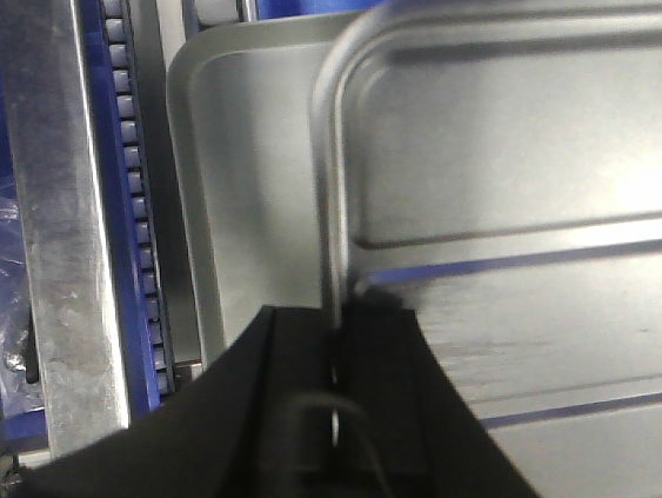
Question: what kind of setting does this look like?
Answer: an industrial roller conveyor area

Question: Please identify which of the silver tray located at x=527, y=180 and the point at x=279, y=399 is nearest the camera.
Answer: point at x=279, y=399

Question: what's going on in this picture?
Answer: a close view of shallow silvery metal trays beside a strip of small rollers, with a blurry dark gripper at the bottom.

